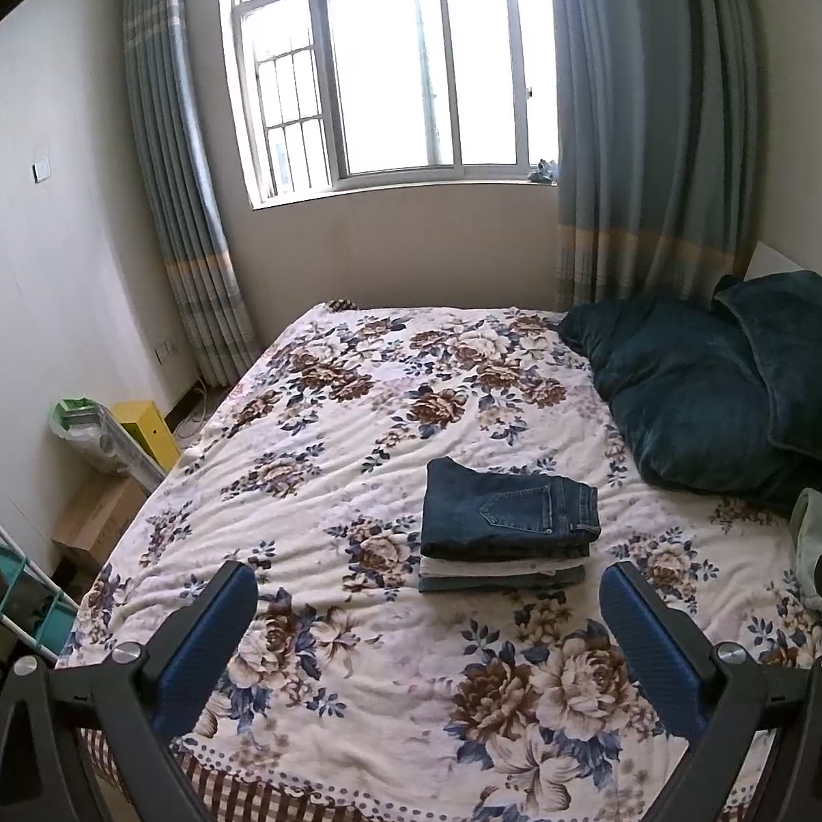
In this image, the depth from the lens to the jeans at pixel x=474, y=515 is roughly 722 millimeters.
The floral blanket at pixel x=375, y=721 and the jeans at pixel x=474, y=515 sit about 396 millimeters from each other.
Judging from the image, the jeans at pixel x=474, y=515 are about 309 millimeters long.
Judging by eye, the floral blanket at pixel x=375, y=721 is 555 millimeters from the camera.
